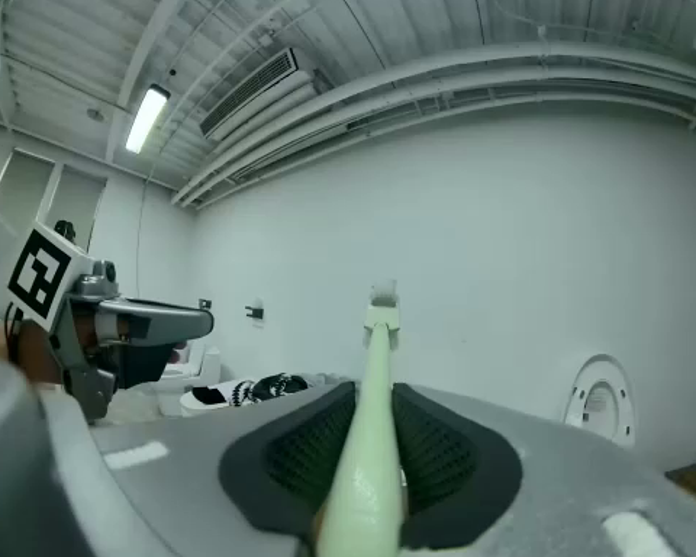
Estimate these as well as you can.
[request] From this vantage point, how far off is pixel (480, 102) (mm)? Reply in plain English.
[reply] I'd estimate 1003mm.
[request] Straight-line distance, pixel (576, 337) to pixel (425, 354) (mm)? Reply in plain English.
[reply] About 806mm, straight-line.
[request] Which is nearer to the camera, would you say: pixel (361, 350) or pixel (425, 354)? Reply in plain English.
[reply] Closer: pixel (425, 354)
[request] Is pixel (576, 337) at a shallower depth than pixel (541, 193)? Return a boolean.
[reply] True
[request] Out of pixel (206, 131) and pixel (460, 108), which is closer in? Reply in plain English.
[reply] Looks like pixel (460, 108).
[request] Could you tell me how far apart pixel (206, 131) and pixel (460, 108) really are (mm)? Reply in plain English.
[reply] They're about 2086mm apart.
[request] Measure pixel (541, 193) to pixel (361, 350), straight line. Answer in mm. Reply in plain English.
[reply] Roughly 1418mm in a straight line.
